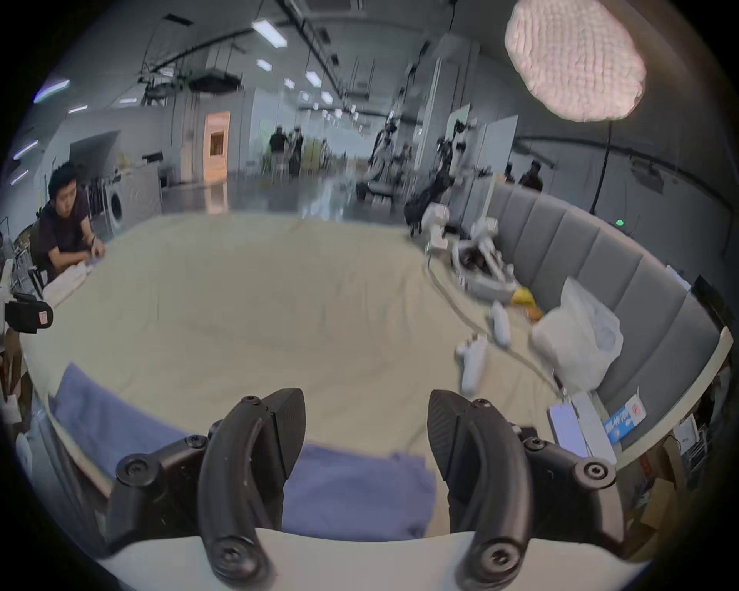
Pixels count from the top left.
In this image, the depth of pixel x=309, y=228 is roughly 86.5 cm.
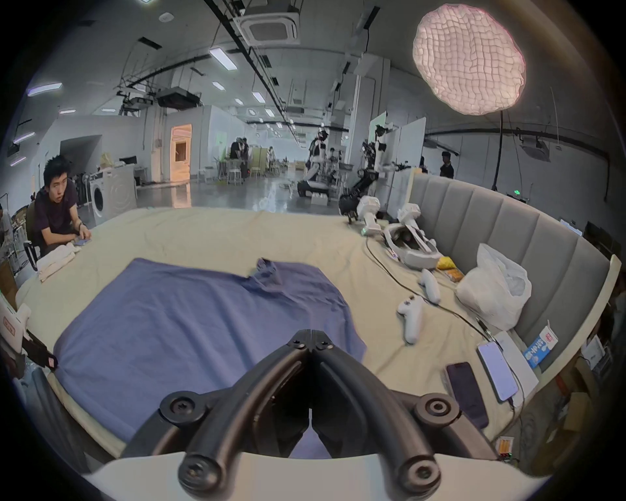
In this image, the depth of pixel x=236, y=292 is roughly 40.5 cm.
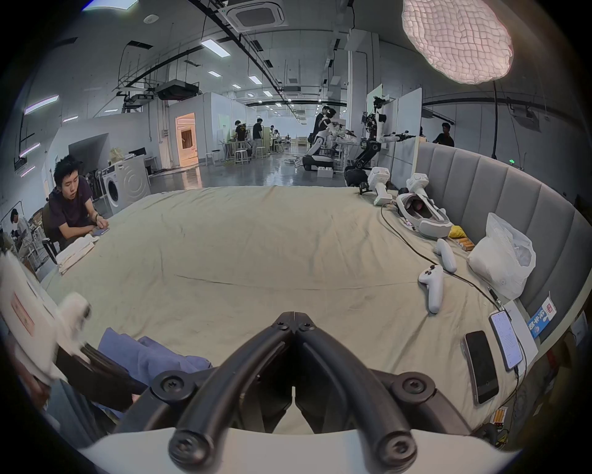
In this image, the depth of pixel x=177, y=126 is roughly 515.0 cm.
